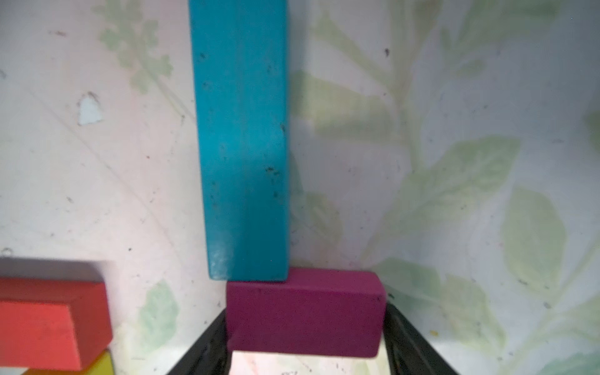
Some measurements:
Find: distance between gripper tips and the short rectangular block at (303, 317).
=> 0.019 metres.
How far in the gripper's pointing direction does the long teal block at (242, 138) lie beyond the fingertips?
=> 0.006 metres.
Is the gripper more to the left than the long teal block at (242, 138) is?
A: No
B: Yes
=> A
